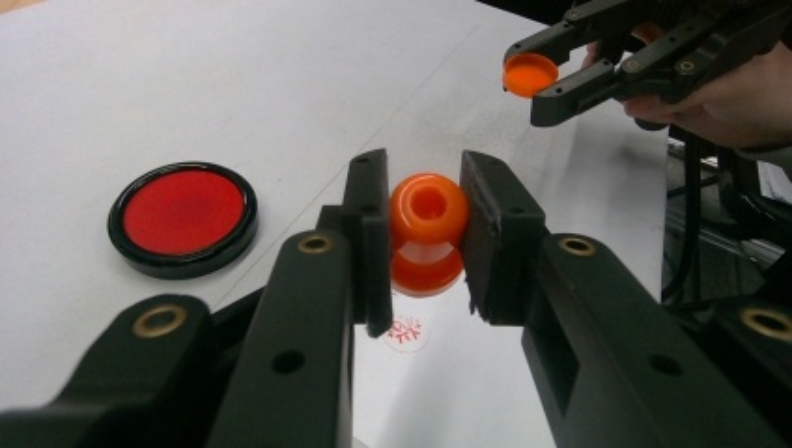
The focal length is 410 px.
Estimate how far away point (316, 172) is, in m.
0.250
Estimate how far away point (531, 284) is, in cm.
8.0
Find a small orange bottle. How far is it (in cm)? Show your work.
Pixel: (426, 198)
Edges: (429, 174), (429, 293)
Apparent size = 293 - 174 = 119 px
Physical size ≈ 3.1 cm
Depth = focal length * physical size / apparent size = 410 * 3.1 / 119 = 10.7 cm
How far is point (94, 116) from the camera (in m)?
0.251
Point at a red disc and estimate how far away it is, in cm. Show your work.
Pixel: (182, 213)
Edges: (124, 212), (241, 212)
Apparent size = 241 - 124 = 117 px
Physical size ≈ 5.5 cm
Depth = focal length * physical size / apparent size = 410 * 5.5 / 117 = 19.3 cm
